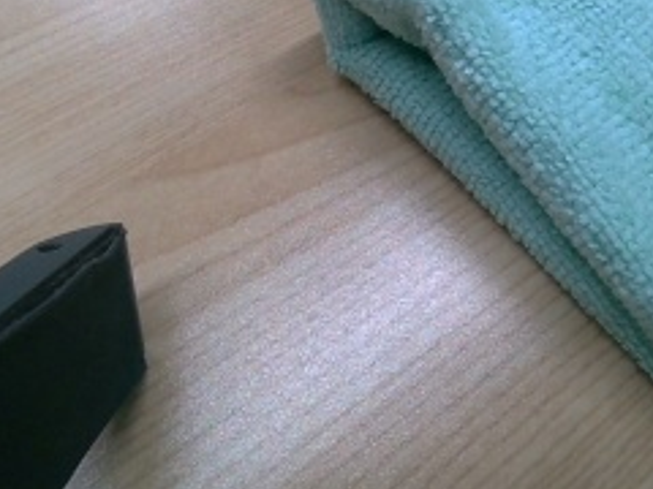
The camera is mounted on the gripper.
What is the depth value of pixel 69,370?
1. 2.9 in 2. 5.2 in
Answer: 1
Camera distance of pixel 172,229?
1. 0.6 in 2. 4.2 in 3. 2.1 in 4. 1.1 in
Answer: 2
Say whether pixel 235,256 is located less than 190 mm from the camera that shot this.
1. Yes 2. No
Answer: 1
